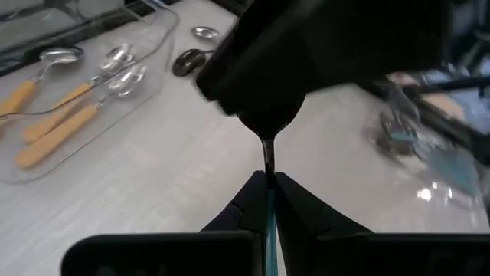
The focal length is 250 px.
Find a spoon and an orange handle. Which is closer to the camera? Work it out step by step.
Spoon: pixel (123, 85), depth ~ 35.8 cm
Orange handle: pixel (41, 148), depth ~ 27.7 cm
Depths: 27.7 < 35.8
Closer to the camera: orange handle
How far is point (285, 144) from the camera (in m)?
0.40
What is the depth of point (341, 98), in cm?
51.2
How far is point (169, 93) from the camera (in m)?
0.39
